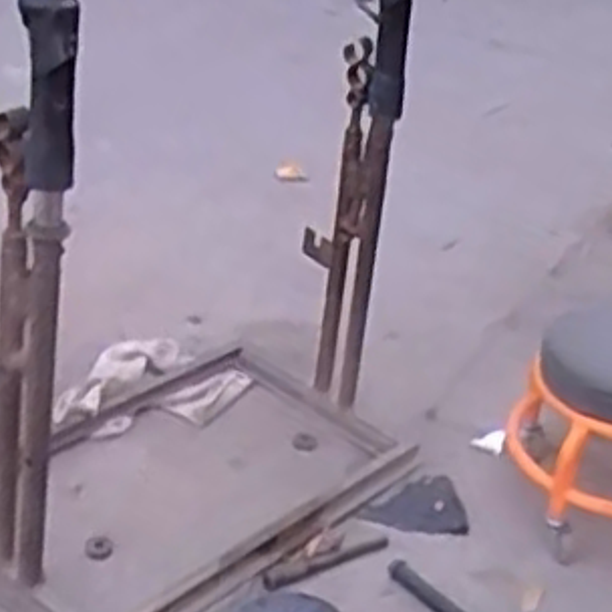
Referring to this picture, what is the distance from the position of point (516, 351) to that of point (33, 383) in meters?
0.861

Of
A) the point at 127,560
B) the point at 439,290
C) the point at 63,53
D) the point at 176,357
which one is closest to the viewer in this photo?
the point at 63,53

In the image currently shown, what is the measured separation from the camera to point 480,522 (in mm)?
1462

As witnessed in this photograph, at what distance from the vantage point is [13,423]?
120.7 centimetres

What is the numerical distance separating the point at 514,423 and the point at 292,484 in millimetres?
296

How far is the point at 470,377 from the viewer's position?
1742 millimetres

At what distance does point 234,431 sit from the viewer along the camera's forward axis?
157.9cm

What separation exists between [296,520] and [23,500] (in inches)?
13.31

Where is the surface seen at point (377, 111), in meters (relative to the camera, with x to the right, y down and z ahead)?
(0.083, -0.223, 1.370)

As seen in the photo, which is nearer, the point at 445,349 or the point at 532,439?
the point at 532,439

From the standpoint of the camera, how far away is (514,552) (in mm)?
1419

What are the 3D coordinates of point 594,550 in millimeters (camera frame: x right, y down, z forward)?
(353, 300, 1417)

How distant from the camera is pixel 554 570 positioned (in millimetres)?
1390

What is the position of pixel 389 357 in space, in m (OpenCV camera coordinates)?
(0.126, 0.077, 1.771)

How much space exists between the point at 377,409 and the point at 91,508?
1.480 feet

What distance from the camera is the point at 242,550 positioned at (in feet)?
4.471

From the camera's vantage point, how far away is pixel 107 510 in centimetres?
144.0

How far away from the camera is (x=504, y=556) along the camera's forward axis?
141.7cm

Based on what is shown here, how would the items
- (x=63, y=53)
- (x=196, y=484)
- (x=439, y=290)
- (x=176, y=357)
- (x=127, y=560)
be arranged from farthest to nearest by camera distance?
(x=439, y=290) > (x=176, y=357) > (x=196, y=484) > (x=127, y=560) > (x=63, y=53)

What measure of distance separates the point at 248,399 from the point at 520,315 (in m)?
0.499

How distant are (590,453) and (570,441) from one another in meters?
0.206

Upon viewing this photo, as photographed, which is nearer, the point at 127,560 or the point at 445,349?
the point at 127,560
